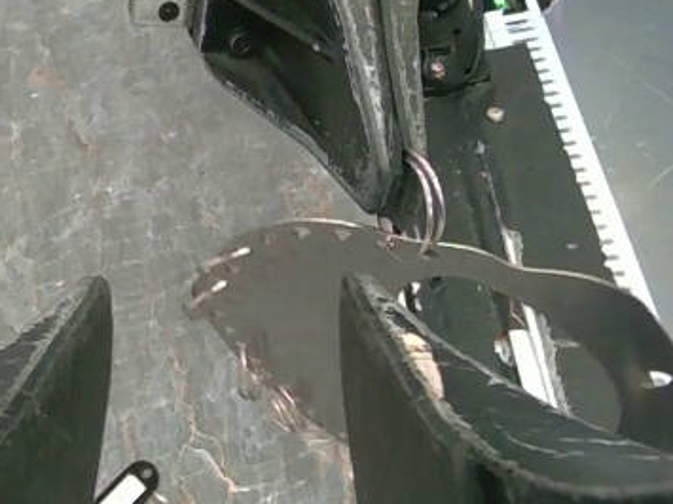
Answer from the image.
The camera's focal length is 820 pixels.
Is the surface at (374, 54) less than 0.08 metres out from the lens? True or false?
false
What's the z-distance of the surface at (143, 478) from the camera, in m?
Its depth is about 0.459 metres.
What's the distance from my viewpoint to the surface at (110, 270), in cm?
Its depth is about 53.9 centimetres.
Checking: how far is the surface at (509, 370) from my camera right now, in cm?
I'd estimate 47.2 centimetres.
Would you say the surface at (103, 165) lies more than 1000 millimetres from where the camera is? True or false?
false
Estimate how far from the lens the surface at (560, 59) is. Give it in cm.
Maybe 58.1 centimetres.
